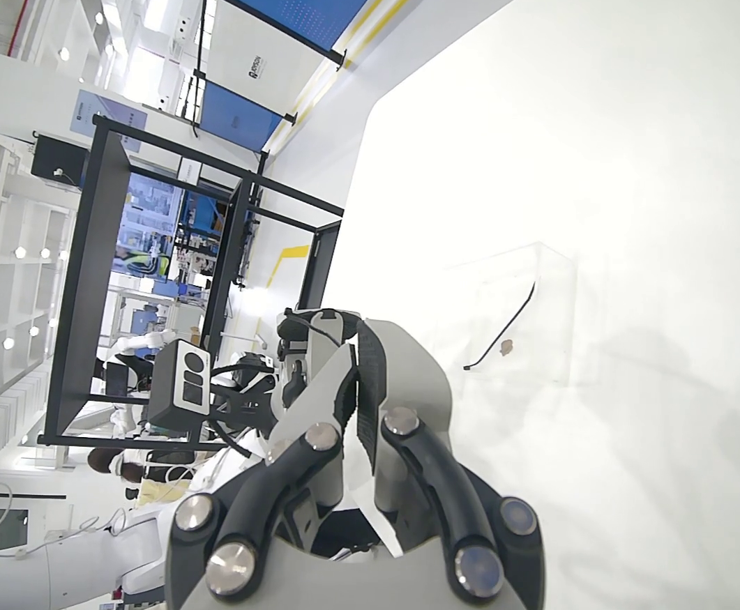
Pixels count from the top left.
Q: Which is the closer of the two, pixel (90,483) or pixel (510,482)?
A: pixel (510,482)
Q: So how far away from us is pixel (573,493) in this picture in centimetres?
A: 21
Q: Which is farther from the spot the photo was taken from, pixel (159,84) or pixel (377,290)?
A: pixel (159,84)
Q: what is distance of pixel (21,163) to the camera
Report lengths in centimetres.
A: 330
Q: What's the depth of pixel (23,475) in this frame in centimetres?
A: 303
